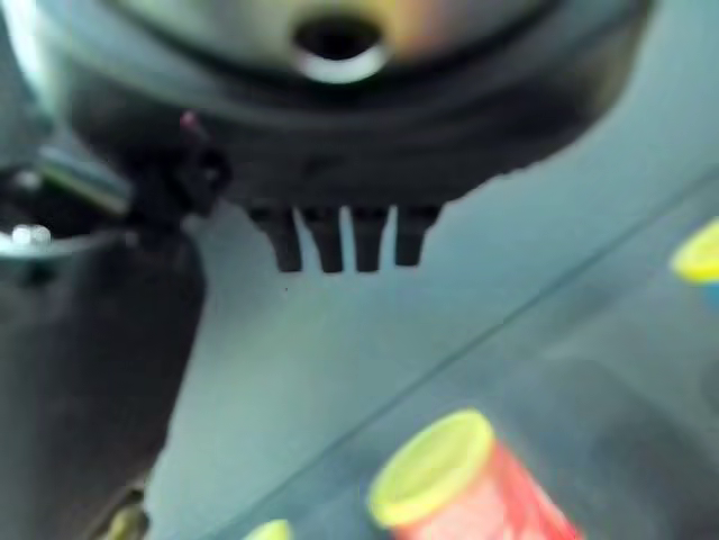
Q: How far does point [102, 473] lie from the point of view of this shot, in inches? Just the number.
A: 2.5
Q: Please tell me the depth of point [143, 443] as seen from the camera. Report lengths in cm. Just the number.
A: 6.9
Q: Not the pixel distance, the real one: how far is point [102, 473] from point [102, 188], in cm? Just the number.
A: 5.1
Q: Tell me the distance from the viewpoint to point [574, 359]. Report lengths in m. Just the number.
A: 0.231
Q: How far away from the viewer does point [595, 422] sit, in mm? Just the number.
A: 221
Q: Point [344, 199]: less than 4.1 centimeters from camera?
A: No.
